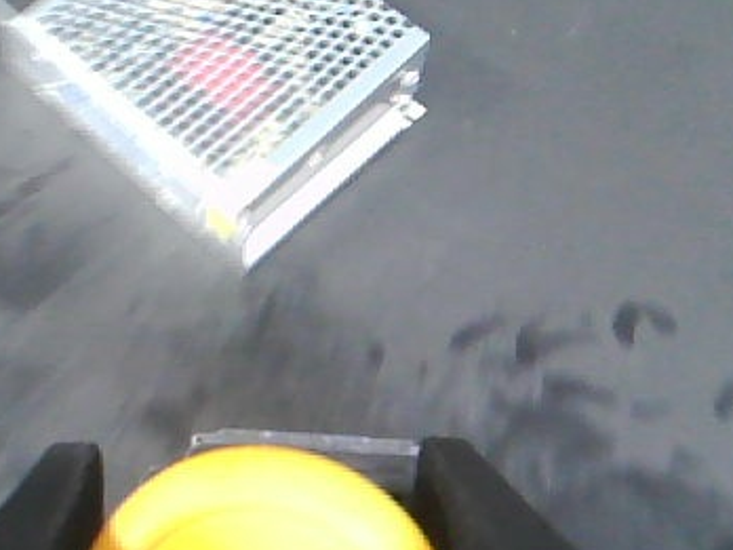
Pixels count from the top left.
Depth-wise, which is further back, the spot at pixel (725, 188) or the spot at pixel (180, 527)? Answer: spot at pixel (725, 188)
I want to know how far the spot at pixel (53, 395) is from the camera. I need it in centimetres. Number only. Answer: 33
checking depth order, the spot at pixel (397, 443) or the spot at pixel (607, 228) nearer the camera? Answer: spot at pixel (397, 443)
Depth estimate for the spot at pixel (371, 334), please. I need it in centimetres. Number only. Answer: 36
Depth estimate for the spot at pixel (319, 393), please. I need it in centimetres. Number only. Answer: 34
